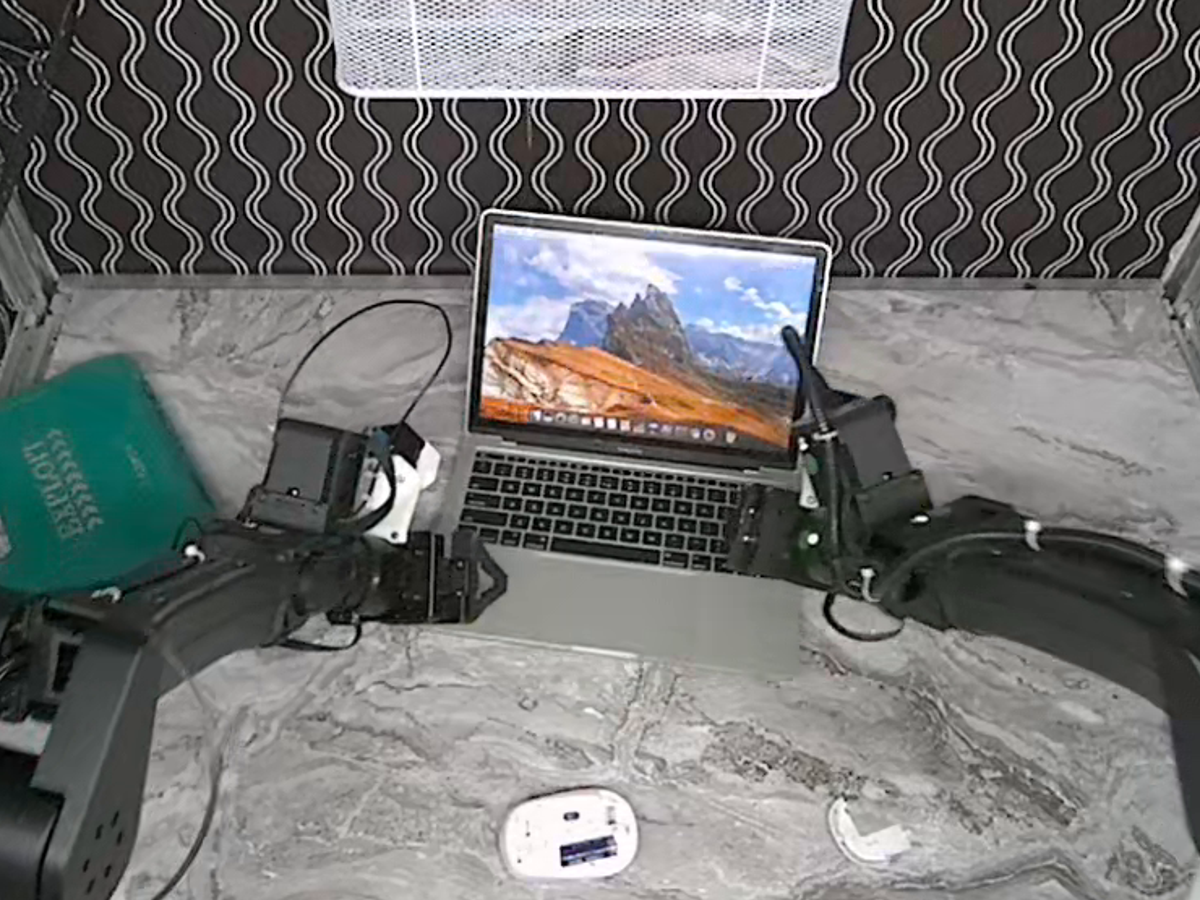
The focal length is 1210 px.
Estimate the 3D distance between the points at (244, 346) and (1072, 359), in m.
0.81
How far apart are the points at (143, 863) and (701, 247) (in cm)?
65.1
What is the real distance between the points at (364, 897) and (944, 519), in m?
0.48
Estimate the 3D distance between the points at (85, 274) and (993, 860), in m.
1.01
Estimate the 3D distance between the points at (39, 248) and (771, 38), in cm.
77.0
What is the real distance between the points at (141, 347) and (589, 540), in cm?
49.8
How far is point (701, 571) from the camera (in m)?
1.01
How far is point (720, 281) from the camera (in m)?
1.04
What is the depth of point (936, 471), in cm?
109.0
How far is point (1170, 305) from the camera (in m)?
1.24
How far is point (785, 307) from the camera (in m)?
1.04
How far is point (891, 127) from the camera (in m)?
1.13
